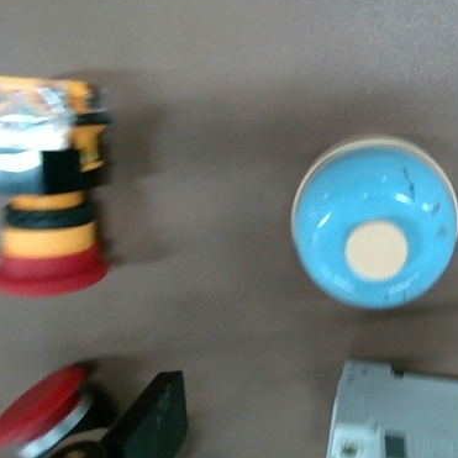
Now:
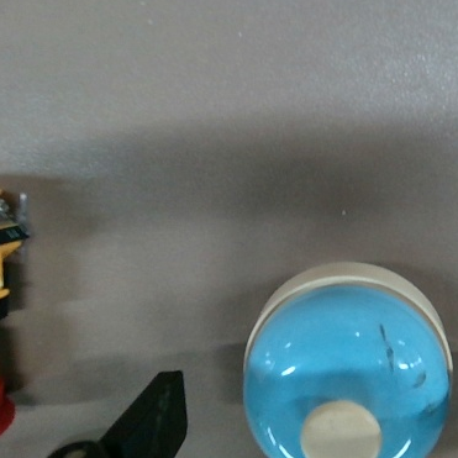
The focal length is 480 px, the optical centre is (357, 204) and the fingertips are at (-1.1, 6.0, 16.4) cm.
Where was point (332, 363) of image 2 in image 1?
[366, 196]
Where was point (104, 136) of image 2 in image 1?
[171, 35]
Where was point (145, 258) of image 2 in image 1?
[206, 138]
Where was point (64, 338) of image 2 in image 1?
[142, 208]
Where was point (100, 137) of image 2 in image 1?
[167, 36]
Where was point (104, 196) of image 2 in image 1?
[172, 86]
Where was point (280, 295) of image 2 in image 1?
[320, 159]
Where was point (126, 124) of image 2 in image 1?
[188, 23]
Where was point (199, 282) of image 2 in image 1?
[252, 156]
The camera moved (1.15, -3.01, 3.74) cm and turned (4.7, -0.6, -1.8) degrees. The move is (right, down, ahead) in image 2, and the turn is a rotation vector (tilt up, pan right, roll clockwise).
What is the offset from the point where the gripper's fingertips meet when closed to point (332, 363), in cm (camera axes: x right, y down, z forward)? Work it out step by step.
In image 1: (366, 196)
Lens distortion: small
Without the rotation = (366, 196) rotated by (-4.7, 0.6, 1.8) degrees = (371, 236)
Shift in y = 236 - 363 = -127 px
Pixels from centre = 236 - 204 = 32 px
Depth = (focal length * move down - pixels from centre * move ahead) / shift = (480 * (-3.01) - 32 * 3.74) / (-127) = (-1444.8 - 119.68) / (-127) = -1564.48 / (-127) = 12.3 cm
Right of the camera = (x - centre x) * depth / focal length = (332 - 357) * 12.3 / 480 = -0.6 cm
Down from the camera = (y - centre y) * depth / focal length = (363 - 204) * 12.3 / 480 = 4.1 cm
Offset = (right, down, depth) - fingertips = (-0.6, 4.1, 12.3) - (-1.1, 6.0, 16.4) = (0.5, -1.9, -4.1) cm
Would the fingertips close on that exact spot? no
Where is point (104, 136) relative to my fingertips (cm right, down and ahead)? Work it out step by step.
In image 1: (171, 35)
Lens distortion: small
Without the rotation = (171, 35) rotated by (-4.7, 0.6, 1.8) degrees = (186, 73)
Shift in x = 186 - 104 = 82 px
Pixels from centre = 186 - 357 = -171 px
Depth = (focal length * move right - pixels from centre * move ahead) / shift = (480 * 1.15 - (-171) * 3.74) / 82 = (552 - (-639.54)) / 82 = 1191.54 / 82 = 14.5 cm
Right of the camera = (x - centre x) * depth / focal length = (104 - 357) * 14.5 / 480 = -7.6 cm
Down from the camera = (y - centre y) * depth / focal length = (136 - 204) * 14.5 / 480 = -2.1 cm
Offset = (right, down, depth) - fingertips = (-7.6, -2.1, 14.5) - (-1.1, 6.0, 16.4) = (-6.5, -8.1, -1.9) cm
Would the fingertips close on that exact spot? no
